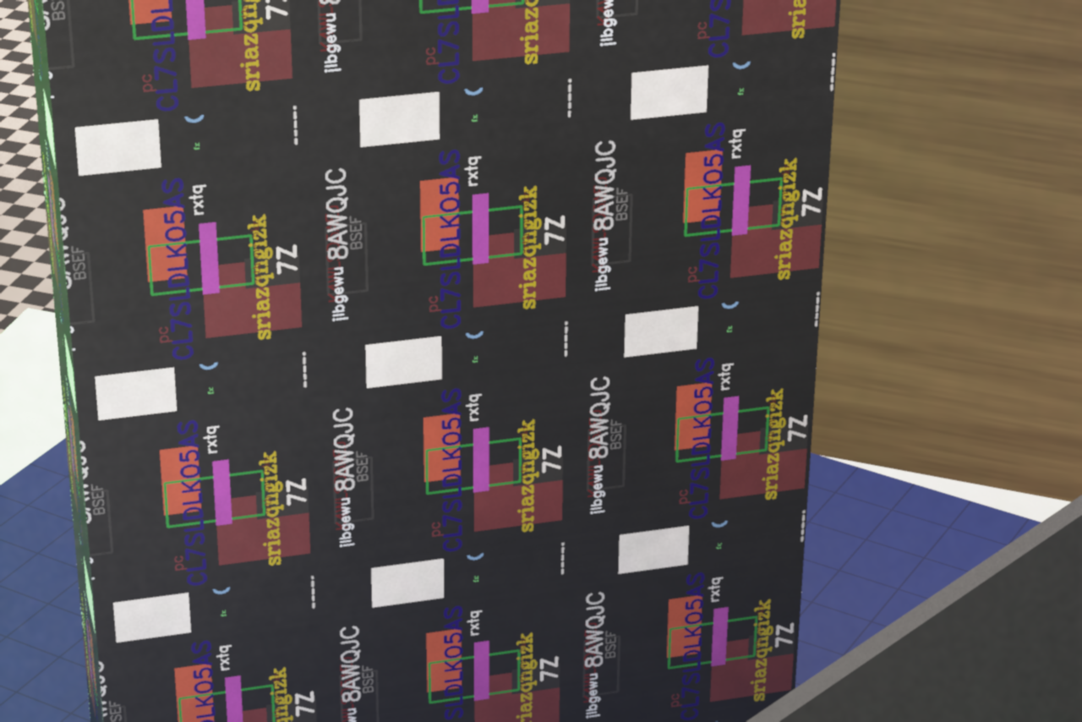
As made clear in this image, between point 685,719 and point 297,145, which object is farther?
point 685,719

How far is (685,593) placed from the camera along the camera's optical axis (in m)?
0.81

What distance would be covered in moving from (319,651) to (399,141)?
0.507 ft

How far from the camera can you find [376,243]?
0.73 metres

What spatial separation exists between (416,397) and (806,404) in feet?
0.36

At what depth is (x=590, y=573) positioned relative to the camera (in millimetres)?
800

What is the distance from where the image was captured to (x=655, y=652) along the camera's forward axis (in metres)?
0.82

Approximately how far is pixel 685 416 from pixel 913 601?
0.20 meters

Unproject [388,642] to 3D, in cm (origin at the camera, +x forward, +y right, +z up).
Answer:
(79.4, -4.2, -7.8)

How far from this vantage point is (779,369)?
78.1cm

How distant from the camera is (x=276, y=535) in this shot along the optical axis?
768mm

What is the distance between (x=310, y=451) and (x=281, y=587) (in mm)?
43

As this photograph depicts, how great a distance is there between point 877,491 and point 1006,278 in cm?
28.5

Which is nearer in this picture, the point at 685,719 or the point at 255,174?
the point at 255,174

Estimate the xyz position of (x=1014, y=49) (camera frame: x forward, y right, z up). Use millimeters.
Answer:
(1211, 199, 131)

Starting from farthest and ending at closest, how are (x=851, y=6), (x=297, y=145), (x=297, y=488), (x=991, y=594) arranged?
(x=851, y=6), (x=297, y=488), (x=297, y=145), (x=991, y=594)

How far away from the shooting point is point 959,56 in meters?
1.22

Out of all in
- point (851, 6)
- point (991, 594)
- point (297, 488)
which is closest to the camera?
point (991, 594)

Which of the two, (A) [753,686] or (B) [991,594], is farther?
(A) [753,686]

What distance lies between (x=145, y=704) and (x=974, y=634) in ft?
0.79

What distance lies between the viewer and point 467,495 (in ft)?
2.55

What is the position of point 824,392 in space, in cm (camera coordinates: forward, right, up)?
(132.3, 13.0, -1.5)

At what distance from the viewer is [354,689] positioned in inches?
31.47
